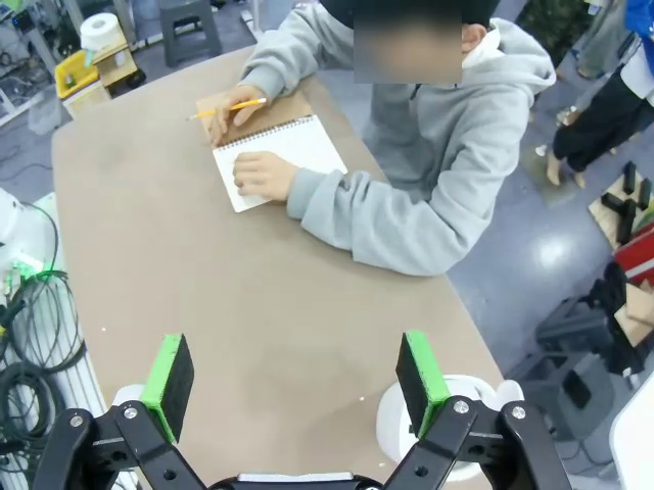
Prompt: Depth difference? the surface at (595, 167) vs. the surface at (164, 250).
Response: Around 1342 mm, I think.

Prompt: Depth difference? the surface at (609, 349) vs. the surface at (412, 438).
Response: Around 695 mm, I think.

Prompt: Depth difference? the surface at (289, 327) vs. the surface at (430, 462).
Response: Around 478 mm, I think.

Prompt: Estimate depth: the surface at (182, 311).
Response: That's 547 mm.

